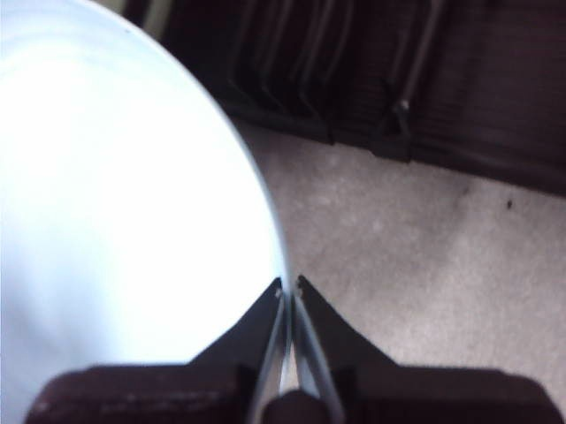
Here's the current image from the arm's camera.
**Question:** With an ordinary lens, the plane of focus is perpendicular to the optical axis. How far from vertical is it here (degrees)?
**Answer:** 65 degrees.

